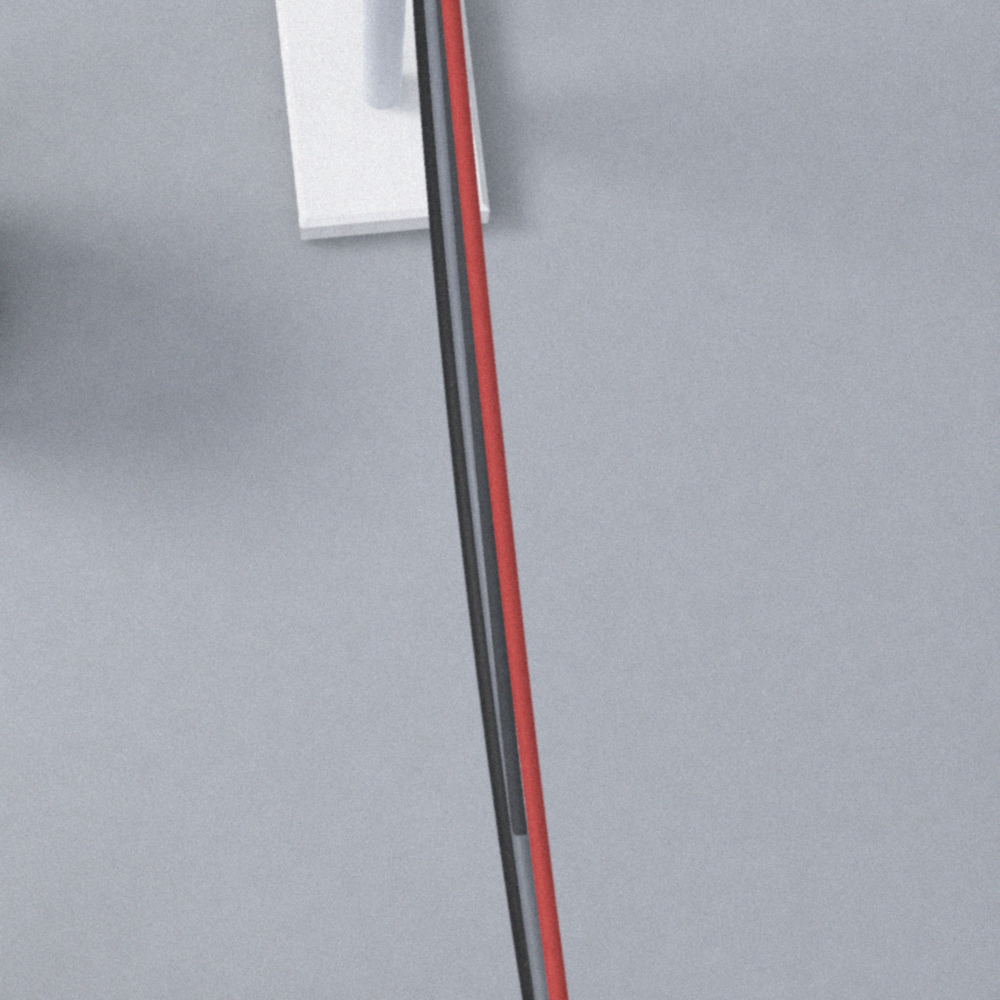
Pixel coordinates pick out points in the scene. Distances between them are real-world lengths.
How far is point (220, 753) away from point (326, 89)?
0.654 feet

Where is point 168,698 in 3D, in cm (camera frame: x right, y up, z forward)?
(-9.5, -5.7, 89.5)

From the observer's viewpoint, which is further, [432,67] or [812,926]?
[812,926]

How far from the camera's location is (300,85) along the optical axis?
927 millimetres

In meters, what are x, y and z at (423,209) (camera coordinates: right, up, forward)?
(-0.023, 0.086, 0.920)

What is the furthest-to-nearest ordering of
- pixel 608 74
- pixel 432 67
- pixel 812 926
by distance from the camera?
pixel 608 74 → pixel 812 926 → pixel 432 67

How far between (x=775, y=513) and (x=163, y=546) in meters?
0.179

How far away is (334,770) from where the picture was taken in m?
0.893

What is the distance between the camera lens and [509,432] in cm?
92.0

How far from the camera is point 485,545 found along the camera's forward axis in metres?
0.669

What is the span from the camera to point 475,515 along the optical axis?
69.0 centimetres

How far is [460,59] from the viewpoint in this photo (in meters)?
0.627

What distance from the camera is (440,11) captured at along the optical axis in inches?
25.41

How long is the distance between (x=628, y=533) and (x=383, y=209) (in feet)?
0.392

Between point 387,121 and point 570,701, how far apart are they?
0.591 ft

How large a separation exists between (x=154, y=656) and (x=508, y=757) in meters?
0.251

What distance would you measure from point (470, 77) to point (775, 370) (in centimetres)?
12.6

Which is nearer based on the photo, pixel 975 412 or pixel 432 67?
pixel 432 67

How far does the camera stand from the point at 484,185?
0.923 meters

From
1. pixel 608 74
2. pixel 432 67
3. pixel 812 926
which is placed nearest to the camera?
pixel 432 67

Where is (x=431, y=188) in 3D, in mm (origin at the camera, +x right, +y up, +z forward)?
(-16, 71, 713)

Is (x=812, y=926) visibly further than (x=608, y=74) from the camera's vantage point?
No

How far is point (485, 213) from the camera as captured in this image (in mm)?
925
